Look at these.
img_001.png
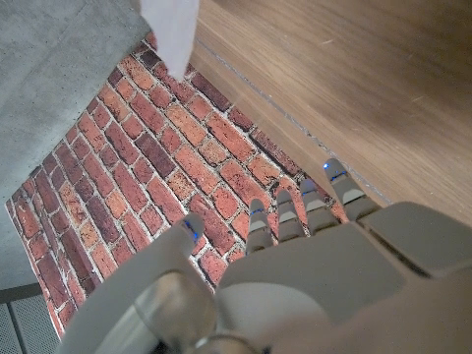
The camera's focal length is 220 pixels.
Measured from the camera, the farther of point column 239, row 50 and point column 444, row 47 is point column 239, row 50.
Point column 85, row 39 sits 32.9 in from the camera.
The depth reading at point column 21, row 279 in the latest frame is 53.1 in.
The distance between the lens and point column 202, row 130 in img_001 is 28.4 in.
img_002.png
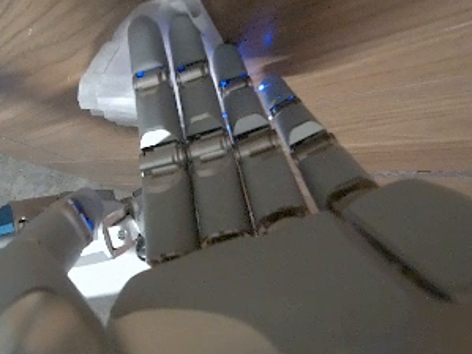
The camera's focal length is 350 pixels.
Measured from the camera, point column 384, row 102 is 7.9 in away.
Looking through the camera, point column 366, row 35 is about 5.8 in away.
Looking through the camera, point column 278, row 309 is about 2.4 in away.
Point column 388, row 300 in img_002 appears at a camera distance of 2.3 in.
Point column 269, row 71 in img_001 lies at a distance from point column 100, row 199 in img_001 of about 29.9 in.
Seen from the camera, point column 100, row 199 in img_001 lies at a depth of 31.3 in.
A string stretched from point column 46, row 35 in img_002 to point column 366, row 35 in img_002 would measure 6.1 in.
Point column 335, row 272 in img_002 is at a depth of 2.5 in.
